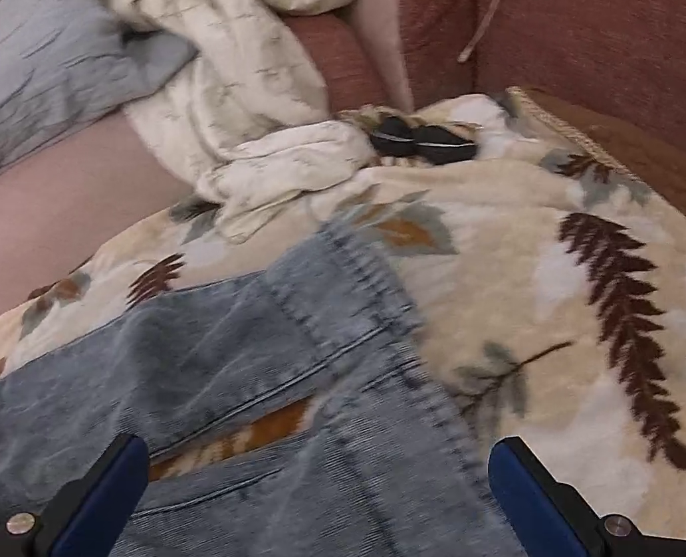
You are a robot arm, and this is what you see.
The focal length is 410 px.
Seen from the camera, the surface at (355, 298) lies at a depth of 25cm.
Seen from the camera, the surface at (296, 153) lies at a depth of 39cm.
Seen from the camera, the surface at (386, 308) lies at a depth of 24cm.
Seen from the camera, the pants at (296, 487) lies at a depth of 18cm.
